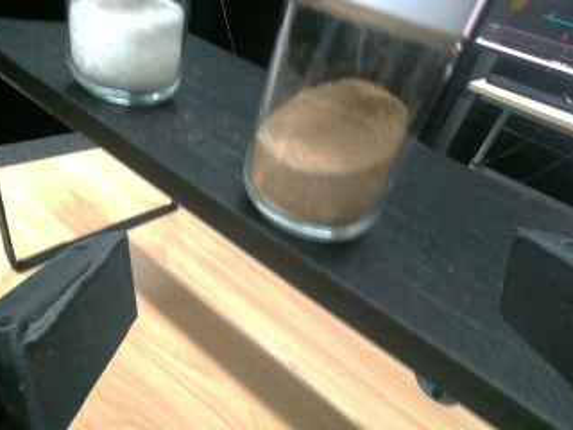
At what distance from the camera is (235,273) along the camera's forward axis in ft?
1.27

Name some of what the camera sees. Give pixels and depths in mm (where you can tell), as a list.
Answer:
- white jar (124, 45): 179 mm
- shelf (455, 233)
- brown jar (330, 142): 132 mm

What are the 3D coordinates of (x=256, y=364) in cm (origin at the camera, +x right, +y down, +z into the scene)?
(-2.4, 11.9, 30.9)

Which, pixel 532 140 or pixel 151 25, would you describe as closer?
pixel 151 25

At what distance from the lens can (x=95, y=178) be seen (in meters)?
0.46

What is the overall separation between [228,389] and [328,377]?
0.276 feet

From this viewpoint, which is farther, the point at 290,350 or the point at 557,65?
the point at 557,65

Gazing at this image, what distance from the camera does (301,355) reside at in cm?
32.9

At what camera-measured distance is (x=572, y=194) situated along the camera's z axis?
151.1 centimetres

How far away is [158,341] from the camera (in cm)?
30.1

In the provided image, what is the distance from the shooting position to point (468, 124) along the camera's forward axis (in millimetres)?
1794

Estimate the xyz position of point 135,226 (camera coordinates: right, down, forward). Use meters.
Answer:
(-0.156, 0.012, 0.400)

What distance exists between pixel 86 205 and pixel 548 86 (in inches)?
64.72

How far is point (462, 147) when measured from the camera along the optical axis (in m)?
1.83

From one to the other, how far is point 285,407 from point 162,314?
4.89 inches

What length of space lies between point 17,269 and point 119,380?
0.457 feet

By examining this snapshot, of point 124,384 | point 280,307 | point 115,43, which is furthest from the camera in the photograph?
point 280,307

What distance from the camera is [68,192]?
16.69 inches
